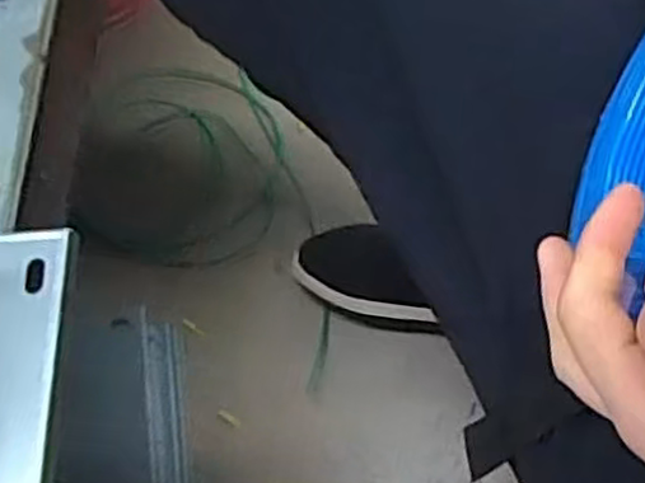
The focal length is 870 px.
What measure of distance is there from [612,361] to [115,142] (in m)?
0.83

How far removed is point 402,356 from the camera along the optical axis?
0.87 m

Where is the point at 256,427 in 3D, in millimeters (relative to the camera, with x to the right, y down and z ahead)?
(-61, 184, 878)

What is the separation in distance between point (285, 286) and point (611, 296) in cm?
66.7

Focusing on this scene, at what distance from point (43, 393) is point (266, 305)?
470mm

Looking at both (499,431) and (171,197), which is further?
(171,197)

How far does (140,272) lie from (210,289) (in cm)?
7.2

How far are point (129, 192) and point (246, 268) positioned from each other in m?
0.15

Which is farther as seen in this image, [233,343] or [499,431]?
[233,343]

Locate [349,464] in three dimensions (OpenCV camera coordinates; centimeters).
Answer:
(2.8, 21.7, 84.9)

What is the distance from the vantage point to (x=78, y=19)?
632 millimetres

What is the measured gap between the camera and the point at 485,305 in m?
0.45

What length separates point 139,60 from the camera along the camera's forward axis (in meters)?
1.09

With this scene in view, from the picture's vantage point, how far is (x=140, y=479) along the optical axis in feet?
2.88

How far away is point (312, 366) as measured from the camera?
0.89 meters

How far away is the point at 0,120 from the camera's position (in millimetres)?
529

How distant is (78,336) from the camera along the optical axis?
918mm

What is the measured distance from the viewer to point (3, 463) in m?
0.46

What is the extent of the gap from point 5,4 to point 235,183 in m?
0.45

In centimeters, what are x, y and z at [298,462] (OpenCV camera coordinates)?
(-2.0, 21.4, 85.6)
